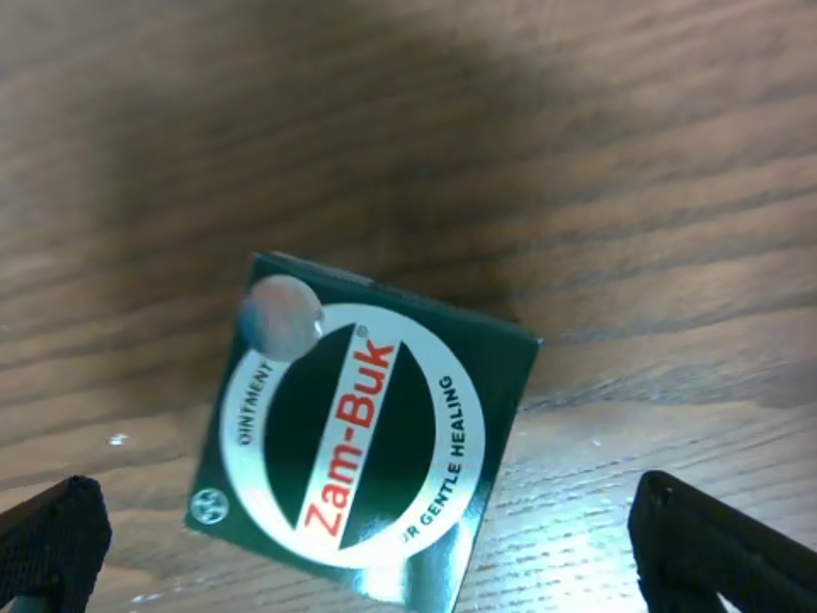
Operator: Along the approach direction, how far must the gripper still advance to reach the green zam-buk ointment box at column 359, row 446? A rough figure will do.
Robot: About 2 centimetres
